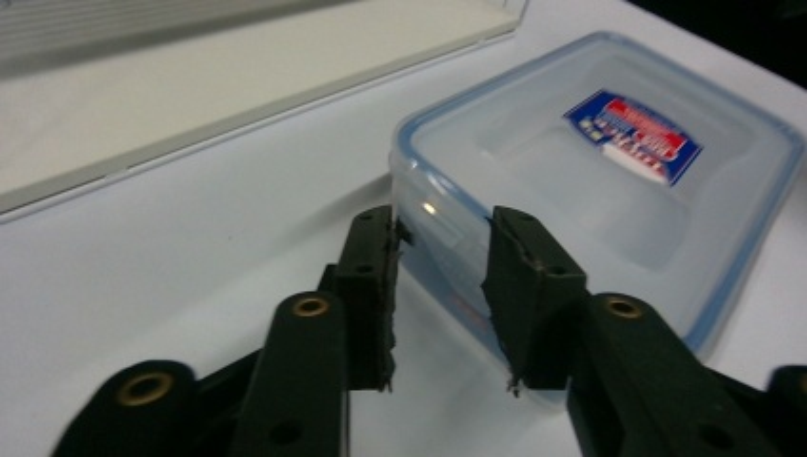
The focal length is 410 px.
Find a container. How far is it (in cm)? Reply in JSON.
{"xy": [610, 181], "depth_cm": 15.8}
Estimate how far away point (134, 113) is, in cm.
21.6
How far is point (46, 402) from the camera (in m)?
0.141
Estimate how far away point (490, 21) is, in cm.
36.3
